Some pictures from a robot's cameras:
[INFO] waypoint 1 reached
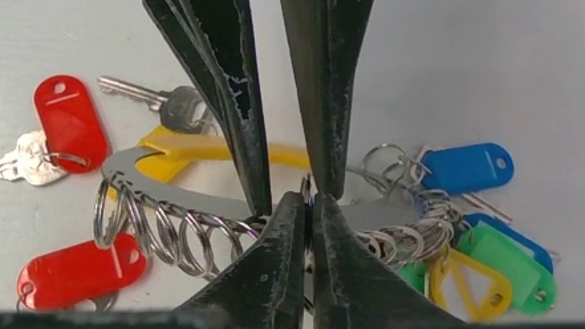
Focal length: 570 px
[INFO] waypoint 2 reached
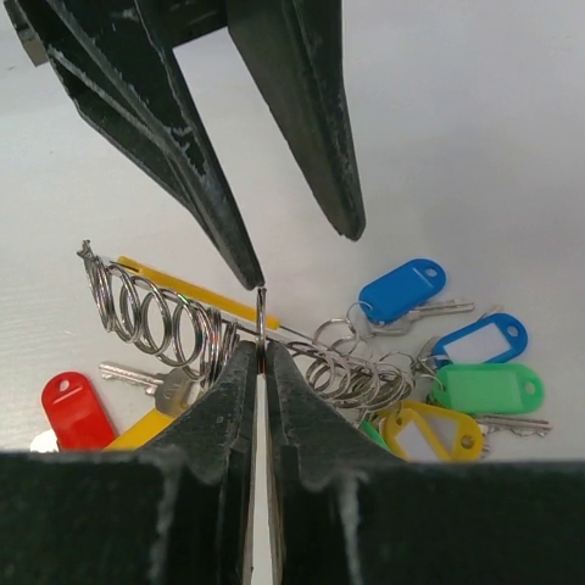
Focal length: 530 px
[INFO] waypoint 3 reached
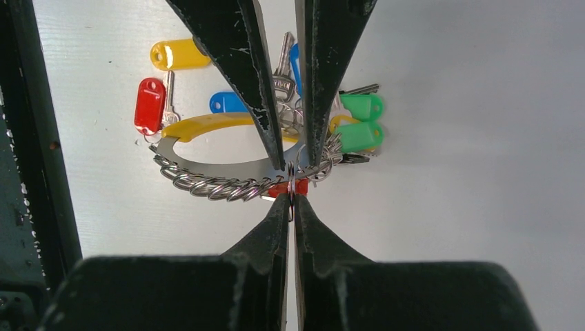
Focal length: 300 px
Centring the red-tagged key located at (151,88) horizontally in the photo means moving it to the right.
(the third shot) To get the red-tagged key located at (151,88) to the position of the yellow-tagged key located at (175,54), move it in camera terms 1.0 inches right, 0.9 inches up and 0.4 inches back.
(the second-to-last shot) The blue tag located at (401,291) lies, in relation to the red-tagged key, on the right side of it in the image.
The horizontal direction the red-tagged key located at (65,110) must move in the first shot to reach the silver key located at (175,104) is right.
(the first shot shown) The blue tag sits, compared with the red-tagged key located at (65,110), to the right in the photo.
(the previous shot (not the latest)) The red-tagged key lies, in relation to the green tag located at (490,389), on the left side of it in the image.
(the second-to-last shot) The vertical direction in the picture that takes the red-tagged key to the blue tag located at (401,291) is up.
